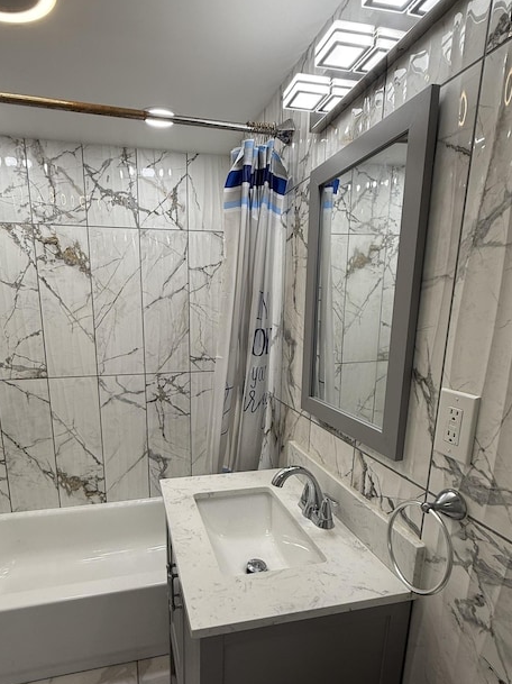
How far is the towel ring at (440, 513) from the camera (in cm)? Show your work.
Edge pixels: (434, 496), (433, 595)
Physical size ≈ 20.4 cm
Size in the image = √((434 − 433)² + (595 − 496)²) = 99 px
Focal length ≈ 390 px
Depth = focal length × physical size / size in the image = 390 × 20.4 / 99 = 80.4 cm
